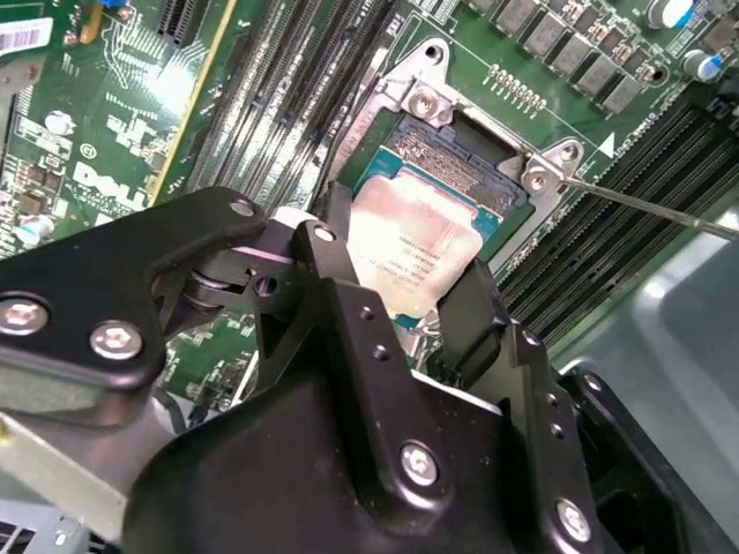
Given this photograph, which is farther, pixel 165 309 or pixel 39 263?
pixel 165 309

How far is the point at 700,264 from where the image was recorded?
168 millimetres

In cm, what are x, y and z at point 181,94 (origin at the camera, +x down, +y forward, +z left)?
(-5.8, 14.6, 6.0)

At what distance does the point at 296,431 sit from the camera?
6.5cm

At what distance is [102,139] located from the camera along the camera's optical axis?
15.4 centimetres

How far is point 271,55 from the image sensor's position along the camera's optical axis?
136mm

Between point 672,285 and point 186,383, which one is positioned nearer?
point 672,285

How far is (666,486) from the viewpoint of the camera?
8.6 cm

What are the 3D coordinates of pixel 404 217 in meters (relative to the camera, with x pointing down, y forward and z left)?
(-0.017, 0.139, -0.011)

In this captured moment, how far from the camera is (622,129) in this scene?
0.148 meters

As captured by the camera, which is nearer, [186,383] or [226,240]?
[226,240]

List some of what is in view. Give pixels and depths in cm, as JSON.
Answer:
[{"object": "single cpu", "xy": [410, 242], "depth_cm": 14.3}]

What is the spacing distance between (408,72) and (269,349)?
0.093 m

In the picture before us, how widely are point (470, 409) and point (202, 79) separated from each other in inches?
3.87

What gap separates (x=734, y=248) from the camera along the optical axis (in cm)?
15.9

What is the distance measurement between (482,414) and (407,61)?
0.104 metres

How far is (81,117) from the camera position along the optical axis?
15.0cm

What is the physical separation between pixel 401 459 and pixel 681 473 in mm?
124
